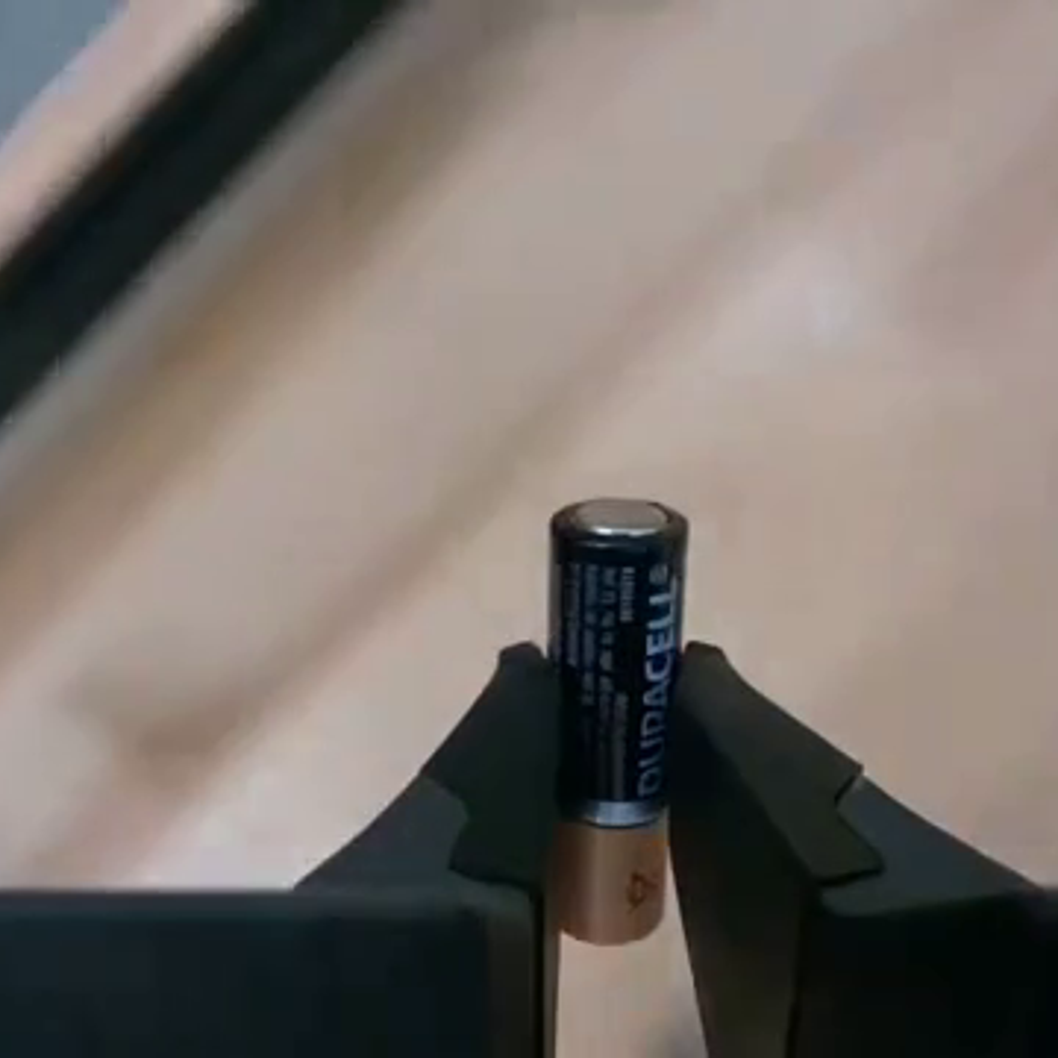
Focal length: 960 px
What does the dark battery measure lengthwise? ~32 millimeters
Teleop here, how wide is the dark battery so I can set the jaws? ~12 millimeters
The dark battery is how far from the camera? ~88 millimeters
